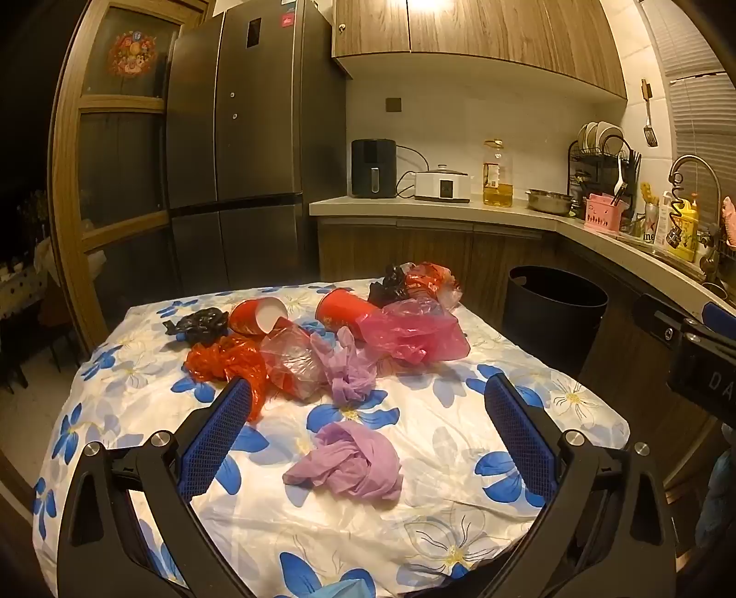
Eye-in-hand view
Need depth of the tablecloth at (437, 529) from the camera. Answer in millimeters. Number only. 175
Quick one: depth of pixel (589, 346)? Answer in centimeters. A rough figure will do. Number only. 42
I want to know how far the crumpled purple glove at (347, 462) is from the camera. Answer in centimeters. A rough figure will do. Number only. 21
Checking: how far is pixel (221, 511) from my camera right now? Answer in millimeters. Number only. 167
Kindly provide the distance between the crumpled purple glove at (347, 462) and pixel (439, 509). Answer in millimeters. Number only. 94
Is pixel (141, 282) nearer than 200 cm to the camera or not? yep
